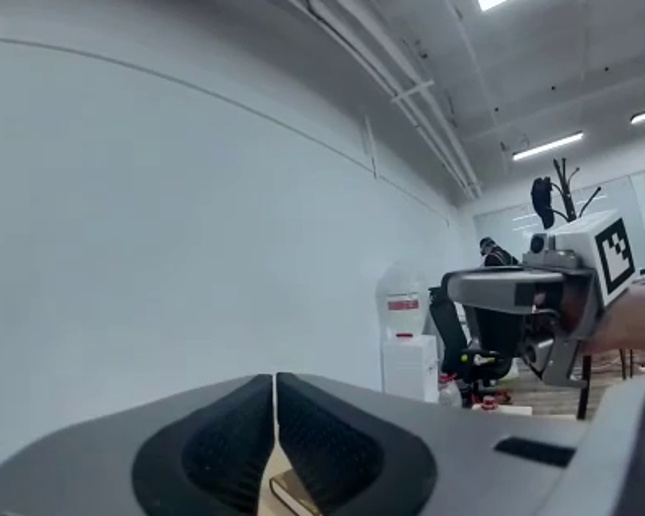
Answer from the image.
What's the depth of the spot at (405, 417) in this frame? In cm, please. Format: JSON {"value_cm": 7.3}
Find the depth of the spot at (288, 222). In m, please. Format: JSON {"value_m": 1.149}
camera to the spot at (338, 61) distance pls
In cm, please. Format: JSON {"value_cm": 208.7}
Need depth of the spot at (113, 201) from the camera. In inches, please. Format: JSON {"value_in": 22.5}
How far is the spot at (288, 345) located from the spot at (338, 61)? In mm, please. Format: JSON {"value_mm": 2585}
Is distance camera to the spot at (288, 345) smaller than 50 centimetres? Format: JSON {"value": false}
